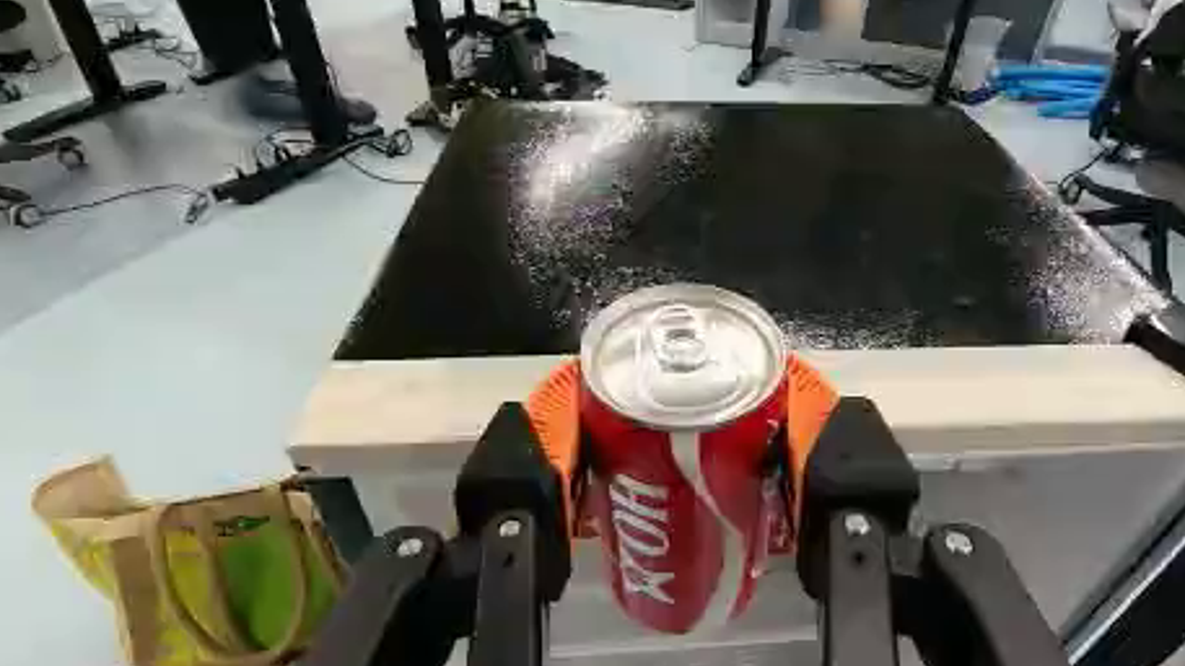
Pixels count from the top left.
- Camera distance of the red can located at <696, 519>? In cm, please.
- Estimated at 17.2 cm.
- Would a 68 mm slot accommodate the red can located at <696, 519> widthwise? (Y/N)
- Y
